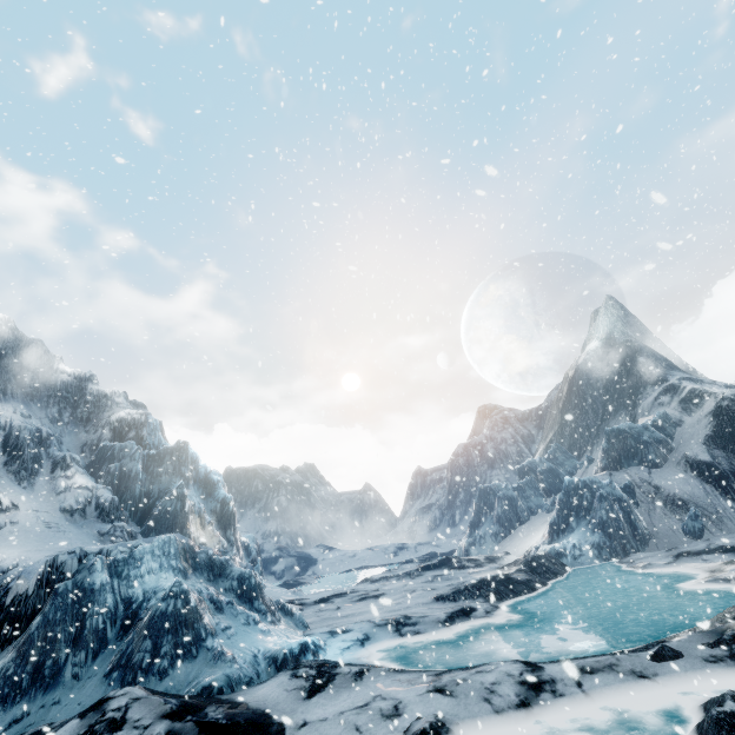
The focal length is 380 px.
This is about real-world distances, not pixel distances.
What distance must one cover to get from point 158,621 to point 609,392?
56.3 meters

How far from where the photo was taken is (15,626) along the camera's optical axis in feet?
42.9

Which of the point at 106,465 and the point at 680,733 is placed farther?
the point at 106,465

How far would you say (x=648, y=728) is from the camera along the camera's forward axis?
713 cm

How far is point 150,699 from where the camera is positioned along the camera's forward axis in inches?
359

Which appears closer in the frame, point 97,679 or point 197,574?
point 97,679

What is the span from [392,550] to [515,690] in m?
58.6

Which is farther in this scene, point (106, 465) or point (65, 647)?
point (106, 465)

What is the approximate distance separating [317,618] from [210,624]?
336 inches

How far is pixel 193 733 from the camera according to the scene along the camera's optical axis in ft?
26.8

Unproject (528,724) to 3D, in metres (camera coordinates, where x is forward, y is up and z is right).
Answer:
(7.62, -7.18, 3.23)

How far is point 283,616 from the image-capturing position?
60.1 feet

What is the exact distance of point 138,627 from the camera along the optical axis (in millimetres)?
13254

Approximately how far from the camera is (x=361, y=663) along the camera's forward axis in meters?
12.6

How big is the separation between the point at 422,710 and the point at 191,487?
102 ft

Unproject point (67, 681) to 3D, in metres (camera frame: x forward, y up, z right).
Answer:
(11.91, -9.90, -9.45)

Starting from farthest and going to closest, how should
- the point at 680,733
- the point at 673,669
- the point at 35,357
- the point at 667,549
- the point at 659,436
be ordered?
the point at 35,357 > the point at 659,436 > the point at 667,549 > the point at 673,669 > the point at 680,733

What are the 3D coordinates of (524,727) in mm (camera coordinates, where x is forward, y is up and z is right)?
(7578, -7191, 3141)

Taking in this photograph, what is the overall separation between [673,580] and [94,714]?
23091 millimetres

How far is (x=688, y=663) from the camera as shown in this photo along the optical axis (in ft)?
28.6

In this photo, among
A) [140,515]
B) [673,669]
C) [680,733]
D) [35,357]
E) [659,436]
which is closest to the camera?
[680,733]

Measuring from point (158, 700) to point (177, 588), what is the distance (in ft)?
17.8

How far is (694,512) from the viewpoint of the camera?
27.2 meters
